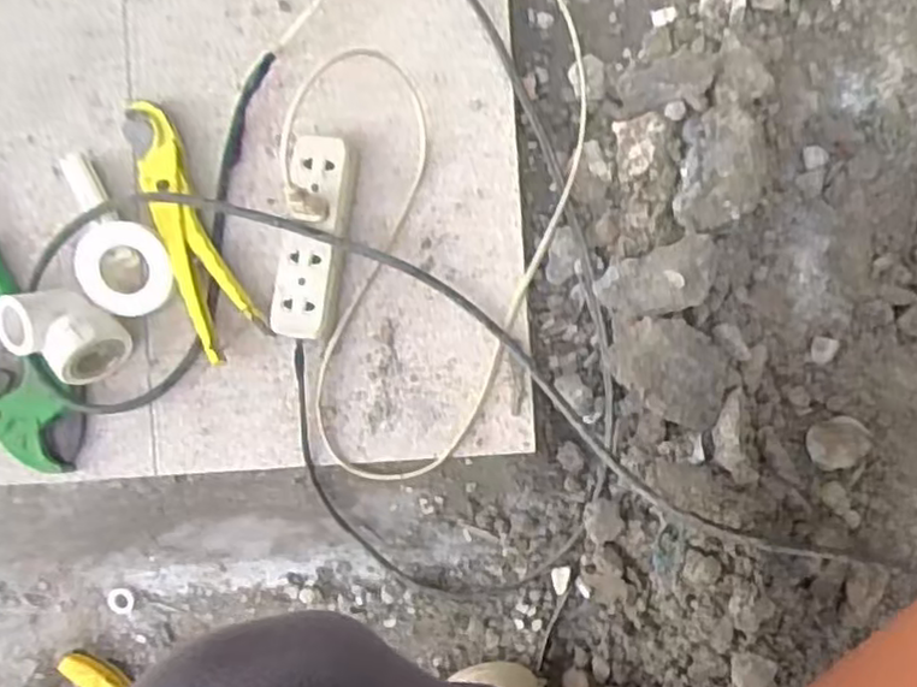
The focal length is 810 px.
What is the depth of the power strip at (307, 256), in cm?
59.8
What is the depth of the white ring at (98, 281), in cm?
61.3
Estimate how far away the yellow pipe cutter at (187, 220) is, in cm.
61.4
